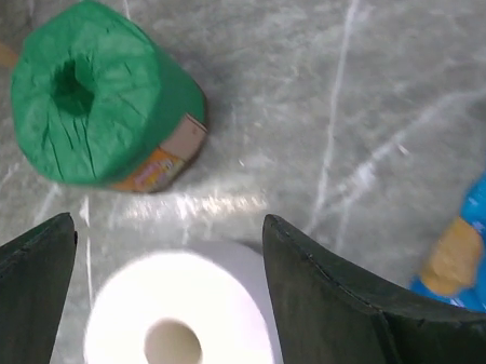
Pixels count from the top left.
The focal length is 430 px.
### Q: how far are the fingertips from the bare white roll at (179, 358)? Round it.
about 13cm

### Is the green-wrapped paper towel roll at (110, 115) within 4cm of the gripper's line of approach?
no

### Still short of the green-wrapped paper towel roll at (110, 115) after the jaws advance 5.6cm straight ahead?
yes

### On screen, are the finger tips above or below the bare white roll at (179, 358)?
above

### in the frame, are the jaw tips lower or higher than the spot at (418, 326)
higher

